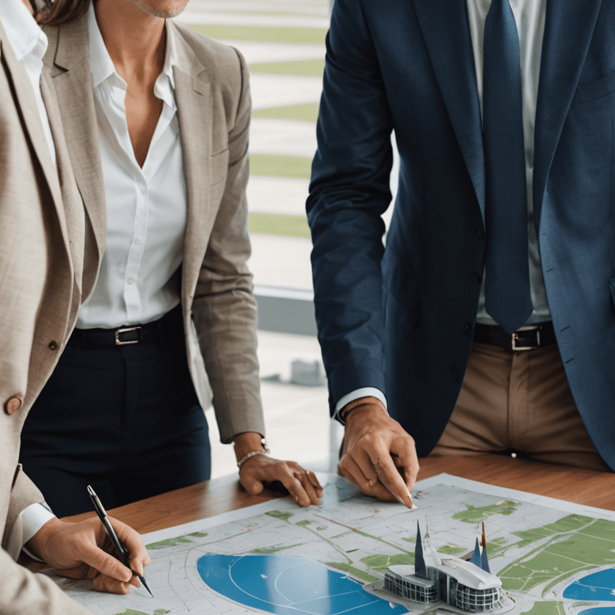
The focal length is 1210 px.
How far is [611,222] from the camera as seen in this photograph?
2.24 metres

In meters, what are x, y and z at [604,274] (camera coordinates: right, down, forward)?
(0.55, -0.06, 2.22)

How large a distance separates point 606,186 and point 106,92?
36.8 inches

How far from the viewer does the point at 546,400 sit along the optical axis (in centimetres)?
226

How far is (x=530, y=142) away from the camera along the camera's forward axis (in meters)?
2.22

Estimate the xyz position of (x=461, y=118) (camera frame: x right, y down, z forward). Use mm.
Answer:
(285, -348, 2208)

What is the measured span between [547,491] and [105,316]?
2.71 feet

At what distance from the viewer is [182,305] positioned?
7.31 ft

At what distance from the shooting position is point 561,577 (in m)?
1.67

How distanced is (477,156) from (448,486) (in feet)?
1.96

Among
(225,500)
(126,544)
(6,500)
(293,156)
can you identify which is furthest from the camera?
(293,156)

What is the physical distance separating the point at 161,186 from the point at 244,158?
0.70 ft

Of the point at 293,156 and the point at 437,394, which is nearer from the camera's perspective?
the point at 437,394

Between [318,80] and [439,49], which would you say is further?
[318,80]

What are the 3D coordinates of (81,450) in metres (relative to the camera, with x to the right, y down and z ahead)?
(-0.40, 0.25, 2.21)

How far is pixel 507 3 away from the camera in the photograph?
225 cm

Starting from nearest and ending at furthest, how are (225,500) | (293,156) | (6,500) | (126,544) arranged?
(6,500) → (126,544) → (225,500) → (293,156)

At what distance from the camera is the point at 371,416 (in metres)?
2.09

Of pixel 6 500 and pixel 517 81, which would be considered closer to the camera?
pixel 6 500

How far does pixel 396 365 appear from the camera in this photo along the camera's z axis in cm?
235

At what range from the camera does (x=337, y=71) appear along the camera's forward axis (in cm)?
237

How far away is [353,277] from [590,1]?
26.9 inches

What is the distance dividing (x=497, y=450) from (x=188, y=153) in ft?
2.65
